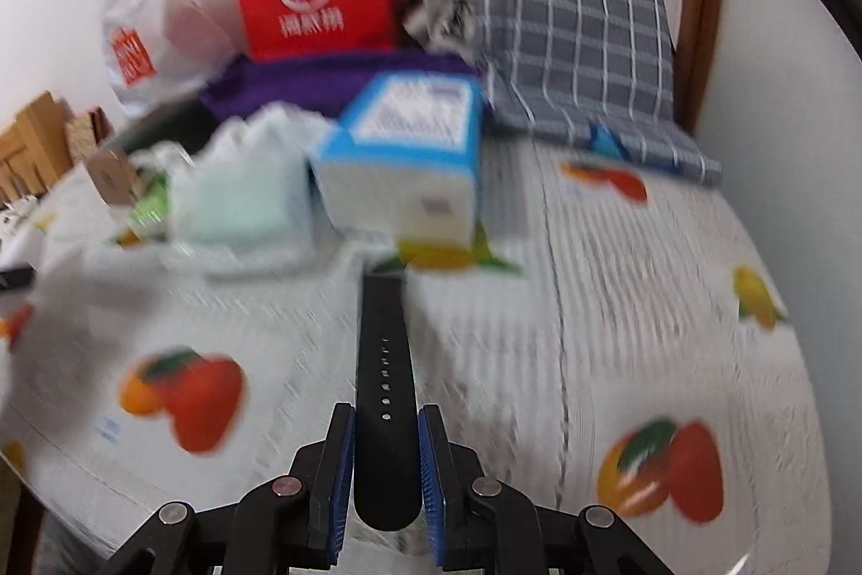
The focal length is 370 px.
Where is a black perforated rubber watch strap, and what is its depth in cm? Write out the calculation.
Position in the image: (386, 387)
Opposite edges: (356, 402), (415, 399)
Span in pixels = √((415 − 356)² + (402 − 399)²) = 59 px
Real span ≈ 2.0 cm
Distance = focal length × real span ÷ span in pixels = 370 × 2.0 ÷ 59 = 12.5 cm
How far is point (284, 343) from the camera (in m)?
0.185
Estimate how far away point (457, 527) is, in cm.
6.7
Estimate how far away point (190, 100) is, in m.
0.301
